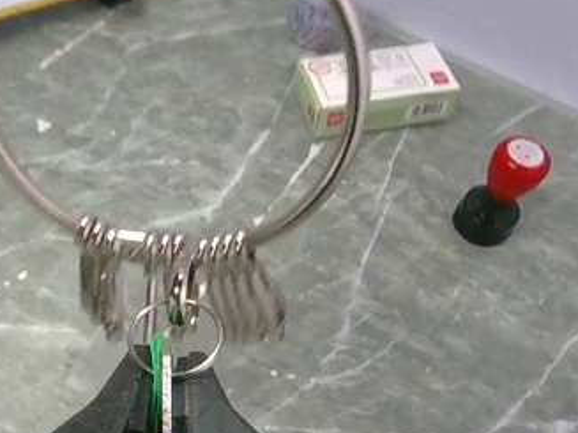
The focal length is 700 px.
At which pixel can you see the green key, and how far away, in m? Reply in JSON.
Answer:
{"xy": [158, 393], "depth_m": 0.109}

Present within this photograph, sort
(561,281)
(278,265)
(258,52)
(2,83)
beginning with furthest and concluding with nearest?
(258,52), (2,83), (561,281), (278,265)

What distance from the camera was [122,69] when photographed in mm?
566

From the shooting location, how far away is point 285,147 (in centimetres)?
54.0

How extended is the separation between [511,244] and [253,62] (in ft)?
0.824

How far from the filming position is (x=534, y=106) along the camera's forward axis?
612 millimetres

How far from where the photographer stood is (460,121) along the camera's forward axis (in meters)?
0.588

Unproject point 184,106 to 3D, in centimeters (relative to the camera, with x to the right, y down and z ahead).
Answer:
(-8.3, -8.6, 55.0)

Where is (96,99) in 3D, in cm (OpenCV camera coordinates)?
(-15.2, -9.2, 54.1)

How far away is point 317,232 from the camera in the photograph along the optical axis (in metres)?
0.494

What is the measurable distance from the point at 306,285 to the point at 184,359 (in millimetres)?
338

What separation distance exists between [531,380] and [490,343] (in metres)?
0.033

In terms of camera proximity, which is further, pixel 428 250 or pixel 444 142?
pixel 444 142

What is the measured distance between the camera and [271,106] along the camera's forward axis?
1.853 ft

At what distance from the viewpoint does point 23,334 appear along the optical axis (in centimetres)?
40.8

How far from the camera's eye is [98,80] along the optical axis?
0.554m

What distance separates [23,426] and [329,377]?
0.184 m

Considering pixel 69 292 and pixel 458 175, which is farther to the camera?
pixel 458 175

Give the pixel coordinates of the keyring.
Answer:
(152, 255)
